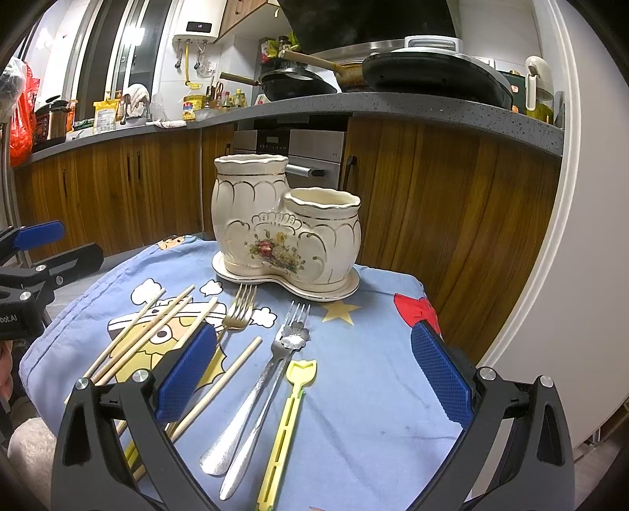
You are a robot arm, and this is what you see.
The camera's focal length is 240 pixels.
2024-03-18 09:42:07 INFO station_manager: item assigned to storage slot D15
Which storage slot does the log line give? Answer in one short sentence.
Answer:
The log line gives storage slot D15.
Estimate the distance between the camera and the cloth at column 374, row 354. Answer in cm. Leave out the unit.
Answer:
21.1
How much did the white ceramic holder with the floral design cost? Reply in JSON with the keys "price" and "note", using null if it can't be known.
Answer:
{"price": null, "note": "The photo doesn't show what the holder cost."}
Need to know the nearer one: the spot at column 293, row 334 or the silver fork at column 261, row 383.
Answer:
silver fork
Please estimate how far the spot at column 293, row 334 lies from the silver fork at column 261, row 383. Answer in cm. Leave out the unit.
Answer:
6.0
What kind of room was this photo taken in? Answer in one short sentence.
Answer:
It was taken in a kitchen.
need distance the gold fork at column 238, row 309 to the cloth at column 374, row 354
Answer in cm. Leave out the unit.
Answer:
14.9
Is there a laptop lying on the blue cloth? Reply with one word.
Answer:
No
